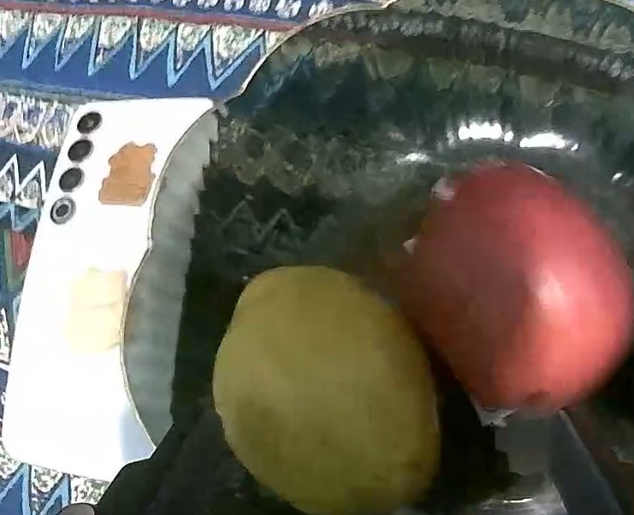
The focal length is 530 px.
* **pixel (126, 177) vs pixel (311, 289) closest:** pixel (311, 289)
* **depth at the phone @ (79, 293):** 19.3 centimeters
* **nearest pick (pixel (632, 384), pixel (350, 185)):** pixel (632, 384)
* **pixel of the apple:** (524, 285)
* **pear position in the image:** (327, 392)
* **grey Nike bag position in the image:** not in view
